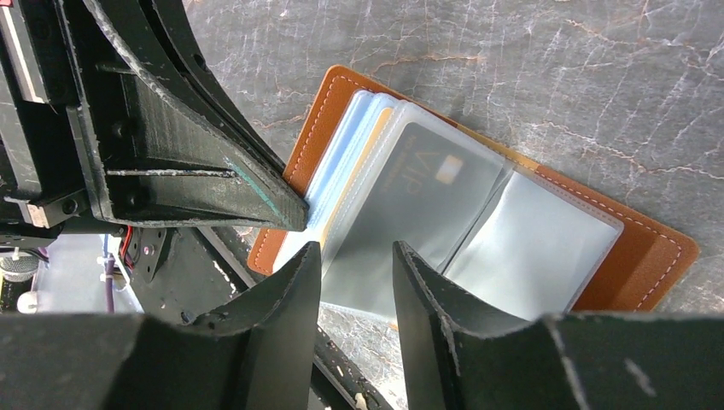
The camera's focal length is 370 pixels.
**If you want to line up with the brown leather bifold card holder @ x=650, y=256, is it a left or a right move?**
right

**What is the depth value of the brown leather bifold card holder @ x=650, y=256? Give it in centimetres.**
approximately 12.5 cm

